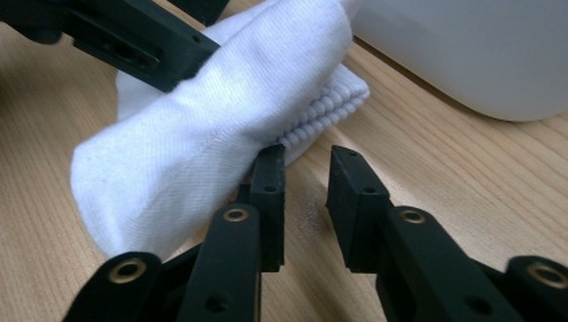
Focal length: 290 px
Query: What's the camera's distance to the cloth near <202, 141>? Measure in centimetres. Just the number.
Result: 8.0
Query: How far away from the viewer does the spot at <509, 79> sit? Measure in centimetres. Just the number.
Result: 10.3
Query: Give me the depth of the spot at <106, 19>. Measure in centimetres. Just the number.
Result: 8.6
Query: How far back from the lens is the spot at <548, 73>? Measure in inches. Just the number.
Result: 3.7
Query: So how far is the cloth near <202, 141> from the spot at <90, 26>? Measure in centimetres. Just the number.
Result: 4.8
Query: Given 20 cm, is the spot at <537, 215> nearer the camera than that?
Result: Yes.
